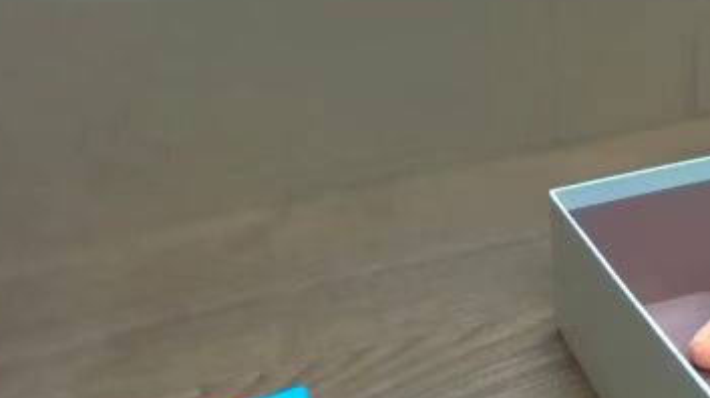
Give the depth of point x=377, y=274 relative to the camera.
Roughly 478 mm
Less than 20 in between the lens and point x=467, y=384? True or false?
True
